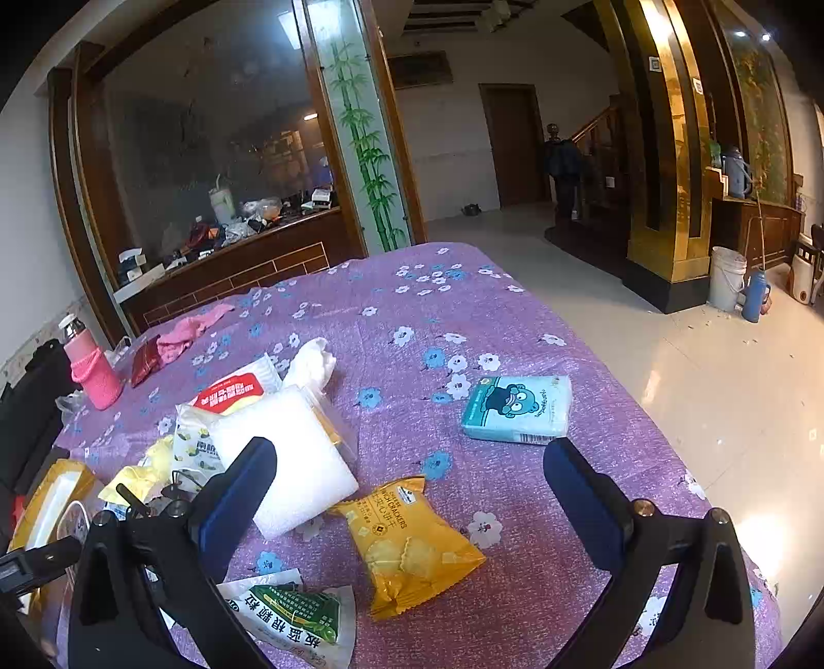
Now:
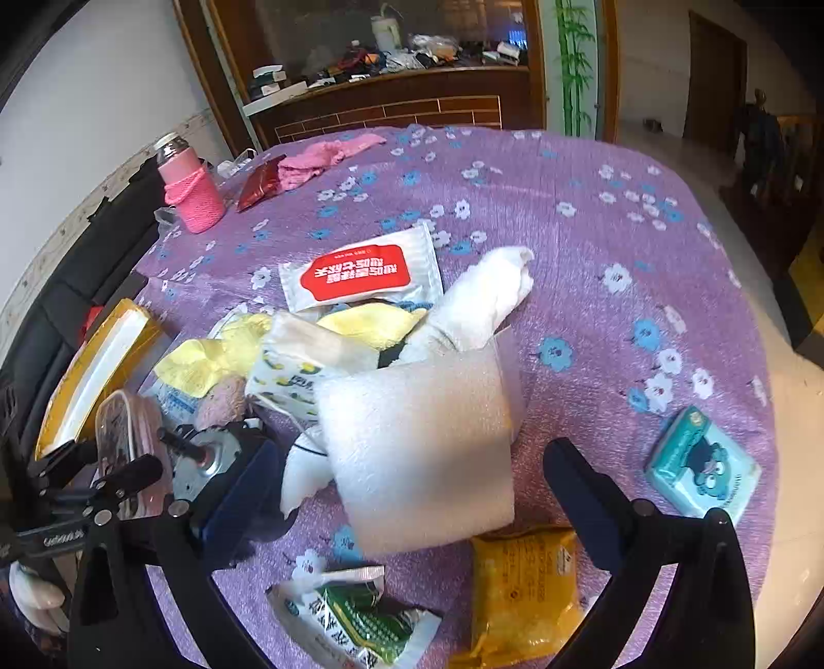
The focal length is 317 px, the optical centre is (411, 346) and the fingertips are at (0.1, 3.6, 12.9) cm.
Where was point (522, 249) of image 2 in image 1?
[322, 342]
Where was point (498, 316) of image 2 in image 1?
[317, 384]
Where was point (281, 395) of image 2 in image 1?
[194, 469]
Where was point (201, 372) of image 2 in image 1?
[136, 488]
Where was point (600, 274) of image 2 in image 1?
[391, 339]
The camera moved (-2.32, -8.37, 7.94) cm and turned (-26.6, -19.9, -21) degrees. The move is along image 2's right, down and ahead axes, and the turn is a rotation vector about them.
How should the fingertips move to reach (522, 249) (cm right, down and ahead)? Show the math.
Same point in image 1: (322, 342)
Lens distortion: small
Without the rotation = (322, 342) rotated by (26.6, 19.9, 21) degrees = (467, 172)
Shift in y = 172 - 249 = -77 px
Pixels from centre = 172 - 346 = -174 px
Depth = (focal length × move down - pixels from centre × move ahead) / shift = (317 × (-8.37) - (-174) × 7.94) / (-77) = (-2653.29 - (-1381.56)) / (-77) = -1271.73 / (-77) = 16.5 cm
Right of the camera ≈ 6.3 cm
Down from the camera ≈ -5.4 cm
Offset = (right, down, depth) - fingertips = (6.3, -5.4, 16.5) - (0.1, 3.6, 12.9) = (6.2, -9.0, 3.6) cm
Between the fingers? no
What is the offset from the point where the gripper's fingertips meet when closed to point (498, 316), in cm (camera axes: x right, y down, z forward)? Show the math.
Same point in image 1: (317, 384)
Lens distortion: small
Without the rotation = (317, 384) rotated by (26.6, 19.9, 21) degrees = (447, 218)
Shift in y = 218 - 316 = -98 px
Pixels from centre = 218 - 346 = -128 px
Depth = (focal length × move down - pixels from centre × move ahead) / shift = (317 × (-8.37) - (-128) × 7.94) / (-98) = (-2653.29 - (-1016.32)) / (-98) = -1636.97 / (-98) = 16.7 cm
Right of the camera = (x - centre x) × depth / focal length = (498 - 411) × 16.7 / 317 = 4.6 cm
Down from the camera = (y - centre y) × depth / focal length = (316 - 346) × 16.7 / 317 = -1.6 cm
Offset = (right, down, depth) - fingertips = (4.6, -1.6, 16.7) - (0.1, 3.6, 12.9) = (4.5, -5.2, 3.8) cm
Between the fingers? no
